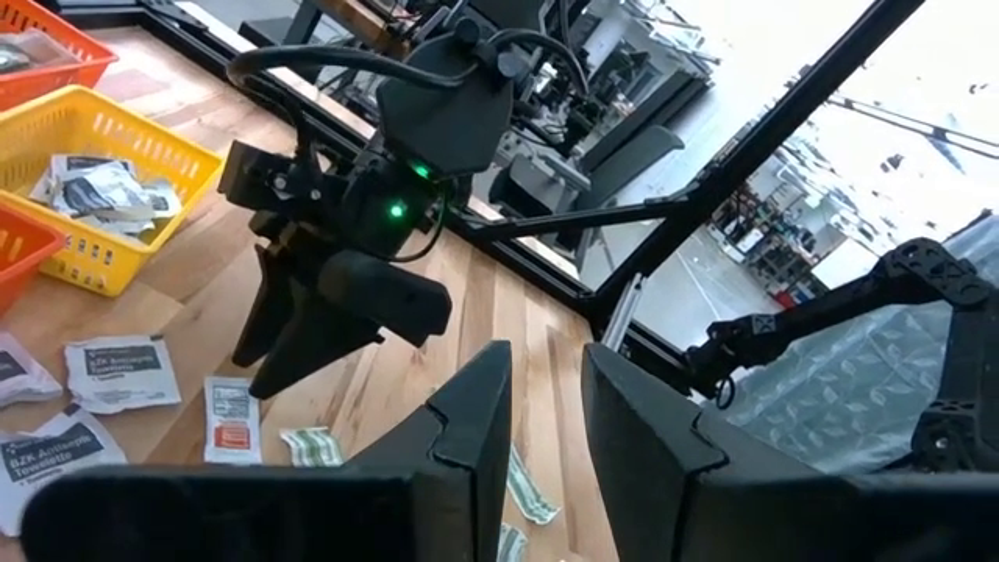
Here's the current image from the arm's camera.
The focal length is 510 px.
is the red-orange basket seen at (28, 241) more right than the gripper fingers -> nope
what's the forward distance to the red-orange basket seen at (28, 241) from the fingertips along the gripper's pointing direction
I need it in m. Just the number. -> 0.170
